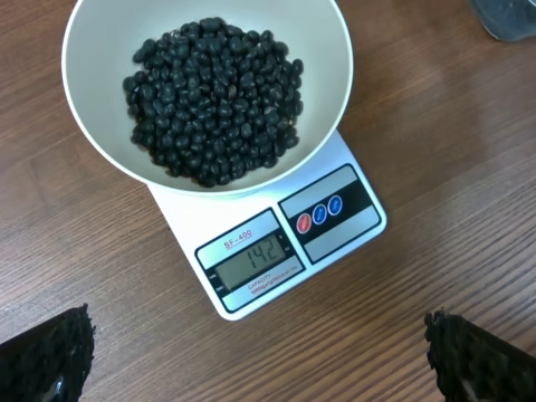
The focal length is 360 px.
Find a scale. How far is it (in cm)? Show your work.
Position in the image: (190, 217)
Edges: (187, 256), (356, 161)
Size in the image = sqrt((356 - 187)**2 + (256 - 161)**2) = 194 px
True size ~ 15.2 cm
Distance = focal length * true size / size in the image = 360 * 15.2 / 194 = 28.2 cm
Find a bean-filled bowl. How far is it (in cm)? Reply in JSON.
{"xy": [95, 134], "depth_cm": 20.6}
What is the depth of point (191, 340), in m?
0.282
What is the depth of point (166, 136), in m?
0.249
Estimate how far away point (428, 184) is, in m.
0.317
